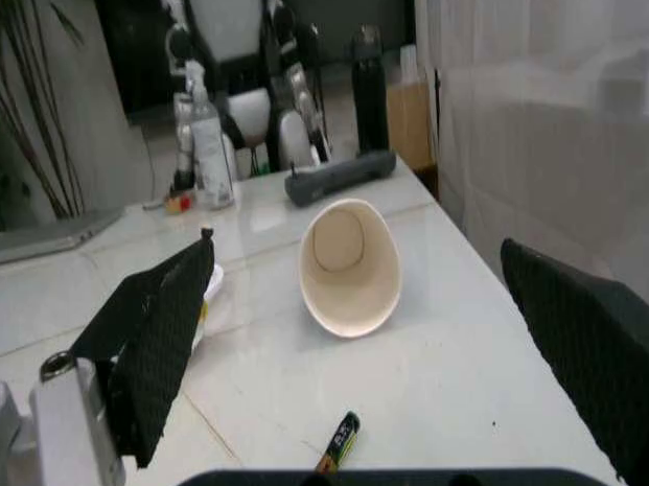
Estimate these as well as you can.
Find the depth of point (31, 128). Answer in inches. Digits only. 88.0
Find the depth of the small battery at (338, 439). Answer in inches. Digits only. 8.3
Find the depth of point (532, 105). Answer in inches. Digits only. 45.9
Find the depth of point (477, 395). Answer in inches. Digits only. 9.0
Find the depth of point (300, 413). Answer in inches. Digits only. 9.7
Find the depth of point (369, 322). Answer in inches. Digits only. 12.2
